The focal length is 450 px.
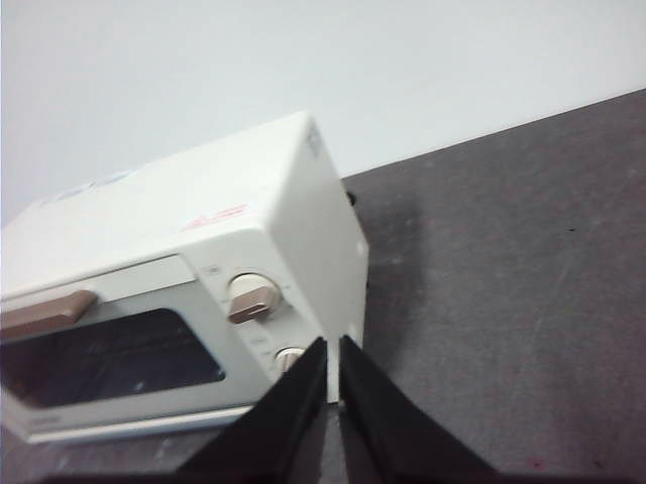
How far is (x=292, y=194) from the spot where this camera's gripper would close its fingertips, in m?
0.217

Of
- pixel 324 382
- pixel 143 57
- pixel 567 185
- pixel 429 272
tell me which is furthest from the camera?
pixel 143 57

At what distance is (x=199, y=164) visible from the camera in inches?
16.43

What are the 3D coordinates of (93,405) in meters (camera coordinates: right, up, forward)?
(-0.219, -0.153, 0.422)

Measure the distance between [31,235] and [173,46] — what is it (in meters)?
0.400

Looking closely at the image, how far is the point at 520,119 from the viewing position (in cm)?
70.7

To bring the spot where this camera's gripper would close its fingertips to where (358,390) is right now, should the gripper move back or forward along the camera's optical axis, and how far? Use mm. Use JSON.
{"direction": "back", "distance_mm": 35}

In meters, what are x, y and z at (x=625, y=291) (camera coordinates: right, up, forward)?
(0.250, -0.044, 0.389)

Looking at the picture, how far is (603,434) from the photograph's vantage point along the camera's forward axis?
0.998 ft

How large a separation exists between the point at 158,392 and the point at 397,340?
0.721 feet

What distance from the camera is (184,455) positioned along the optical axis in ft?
1.364

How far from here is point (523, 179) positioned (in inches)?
22.89

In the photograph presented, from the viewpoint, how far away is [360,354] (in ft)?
0.352

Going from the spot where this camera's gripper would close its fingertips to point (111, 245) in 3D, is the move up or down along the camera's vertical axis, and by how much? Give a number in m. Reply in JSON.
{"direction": "up", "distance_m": 0.026}

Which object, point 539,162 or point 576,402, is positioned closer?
point 576,402

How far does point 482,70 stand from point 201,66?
42.5 centimetres

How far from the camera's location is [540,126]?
2.233 feet

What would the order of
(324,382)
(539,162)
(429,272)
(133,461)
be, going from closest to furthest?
(324,382), (133,461), (429,272), (539,162)

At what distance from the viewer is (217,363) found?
0.363 m

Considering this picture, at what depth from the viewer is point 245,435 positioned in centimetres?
7.4

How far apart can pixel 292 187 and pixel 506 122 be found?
0.504 m

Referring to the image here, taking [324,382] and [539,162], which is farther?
[539,162]

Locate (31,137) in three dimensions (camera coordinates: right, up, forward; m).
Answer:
(-0.527, 0.182, 0.804)

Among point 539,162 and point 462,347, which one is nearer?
point 462,347

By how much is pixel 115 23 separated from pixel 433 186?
0.531 meters

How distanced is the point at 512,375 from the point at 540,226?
7.88 inches

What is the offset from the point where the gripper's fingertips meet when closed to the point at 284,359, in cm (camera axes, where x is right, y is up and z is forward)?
(-3.6, -5.9, 21.6)
